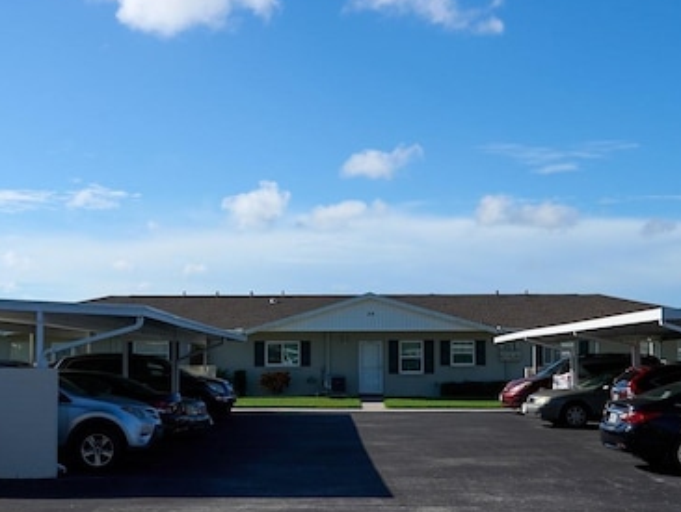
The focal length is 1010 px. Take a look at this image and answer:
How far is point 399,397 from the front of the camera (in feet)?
119

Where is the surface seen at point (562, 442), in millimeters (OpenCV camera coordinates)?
(4307, 3607, 19329)

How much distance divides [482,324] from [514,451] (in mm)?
18817

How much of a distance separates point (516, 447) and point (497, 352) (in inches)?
744

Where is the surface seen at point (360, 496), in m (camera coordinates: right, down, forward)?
(0.24, 2.98, 12.36)

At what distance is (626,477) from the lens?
14.2 metres

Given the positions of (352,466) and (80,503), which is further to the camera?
(352,466)

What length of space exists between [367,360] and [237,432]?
16490 millimetres

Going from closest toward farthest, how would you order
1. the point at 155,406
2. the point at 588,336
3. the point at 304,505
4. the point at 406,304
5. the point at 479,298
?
the point at 304,505 → the point at 155,406 → the point at 588,336 → the point at 406,304 → the point at 479,298

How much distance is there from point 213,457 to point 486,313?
25.1 meters

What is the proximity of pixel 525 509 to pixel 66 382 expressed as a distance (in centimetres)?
779

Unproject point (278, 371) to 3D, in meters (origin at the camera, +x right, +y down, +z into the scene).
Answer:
(-2.30, 4.27, 37.10)

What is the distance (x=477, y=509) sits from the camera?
11.5 meters

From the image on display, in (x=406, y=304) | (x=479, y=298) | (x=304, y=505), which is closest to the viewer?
(x=304, y=505)

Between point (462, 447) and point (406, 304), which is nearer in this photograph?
point (462, 447)

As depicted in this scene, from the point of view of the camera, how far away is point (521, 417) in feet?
85.8

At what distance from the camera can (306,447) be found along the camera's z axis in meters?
17.9

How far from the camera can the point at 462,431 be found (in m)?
21.8

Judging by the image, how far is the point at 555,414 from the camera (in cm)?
2303

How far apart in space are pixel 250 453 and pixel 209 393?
296 inches

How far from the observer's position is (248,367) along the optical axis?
37363 mm

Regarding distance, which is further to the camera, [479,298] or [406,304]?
[479,298]

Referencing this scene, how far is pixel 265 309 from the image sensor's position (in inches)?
1656
